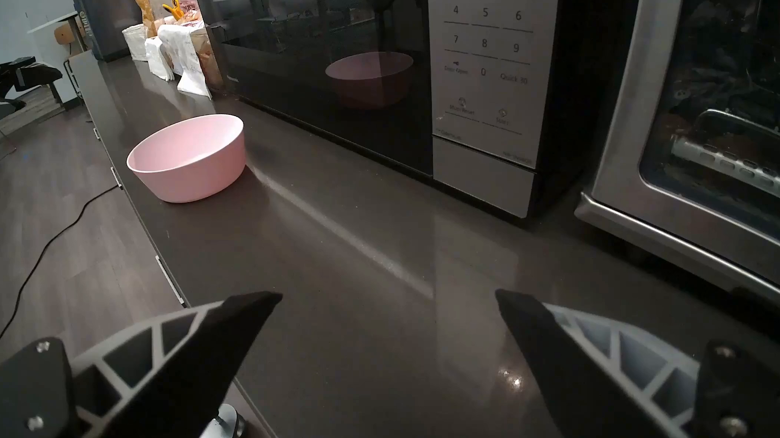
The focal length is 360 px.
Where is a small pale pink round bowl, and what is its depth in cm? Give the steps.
Position in the image: (212, 160)
Endpoints: (138, 177), (244, 142)
Span in the image = √((244 − 138)² + (177 − 142)²) = 112 px
Physical span ≈ 10.1 cm
Depth = focal length × physical span ÷ span in the image = 360 × 10.1 ÷ 112 = 32.5 cm
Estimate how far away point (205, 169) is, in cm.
31.9
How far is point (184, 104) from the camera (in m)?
0.587
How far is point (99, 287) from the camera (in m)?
1.466
